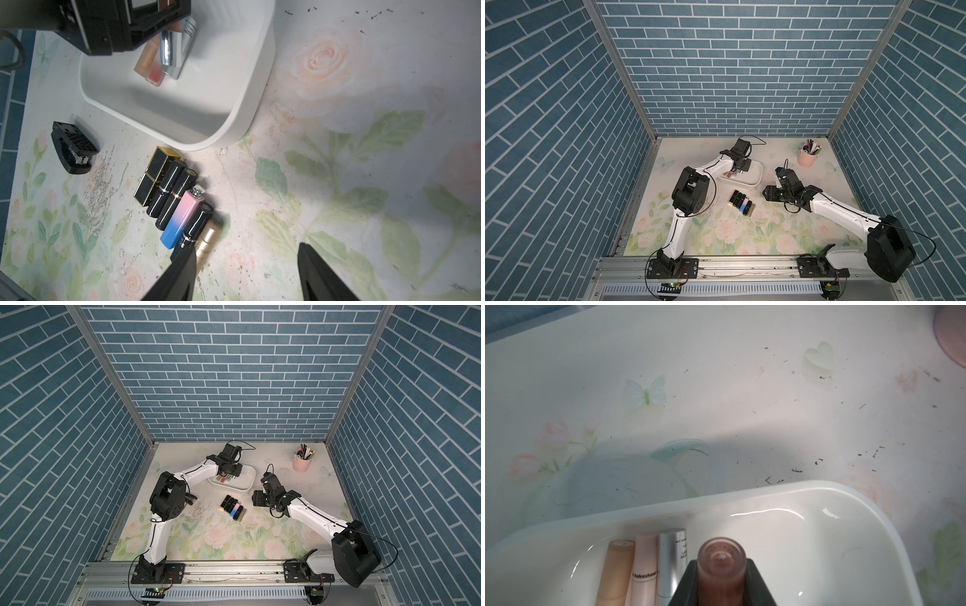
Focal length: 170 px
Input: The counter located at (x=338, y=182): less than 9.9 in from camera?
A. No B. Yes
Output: B
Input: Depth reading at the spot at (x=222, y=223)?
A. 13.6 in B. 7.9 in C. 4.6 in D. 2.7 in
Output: B
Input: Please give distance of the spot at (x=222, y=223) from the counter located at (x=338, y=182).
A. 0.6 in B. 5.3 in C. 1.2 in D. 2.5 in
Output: B
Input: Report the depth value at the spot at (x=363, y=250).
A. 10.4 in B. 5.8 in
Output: B
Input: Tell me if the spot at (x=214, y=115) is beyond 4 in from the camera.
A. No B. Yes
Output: B
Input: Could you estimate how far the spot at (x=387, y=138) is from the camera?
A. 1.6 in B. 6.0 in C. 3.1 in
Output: B
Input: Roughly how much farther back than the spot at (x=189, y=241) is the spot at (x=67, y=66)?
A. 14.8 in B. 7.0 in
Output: B
